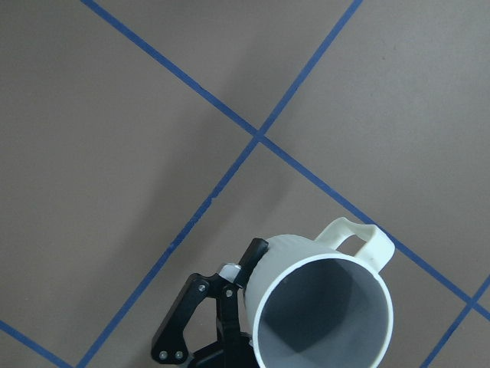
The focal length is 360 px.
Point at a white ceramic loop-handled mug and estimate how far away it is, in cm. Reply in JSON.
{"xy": [338, 321], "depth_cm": 25.7}
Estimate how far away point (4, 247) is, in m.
0.448
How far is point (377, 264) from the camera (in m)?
0.243
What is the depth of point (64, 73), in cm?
44.2
